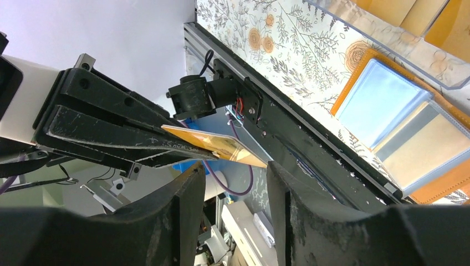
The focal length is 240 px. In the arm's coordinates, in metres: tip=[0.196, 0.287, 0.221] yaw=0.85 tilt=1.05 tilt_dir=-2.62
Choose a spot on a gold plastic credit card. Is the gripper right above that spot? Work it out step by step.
Gold plastic credit card: pixel (229, 149)
Where the gripper would land: (414, 93)
Gap right in the image ≈ -0.034 m
Gap up in the image ≈ -0.015 m
Image right, in the arm's axes = (cos(yaw), sin(yaw)) = (cos(0.85), sin(0.85)) = (0.660, 0.751)
Image up, in the arm's axes = (-sin(yaw), cos(yaw)) = (-0.751, 0.660)
Move = gap right × image right + gap up × image up = -0.034 × (0.660, 0.751) + (-0.015) × (-0.751, 0.660) = (-0.011, -0.035) m
Goal = tip + move = (0.196, 0.287) + (-0.011, -0.035) = (0.185, 0.252) m
Distance to move = √((-0.011)² + (-0.035)²) = 0.037 m
Lined up (within 0.02 m)? 0.037 ≥ 0.02, so no
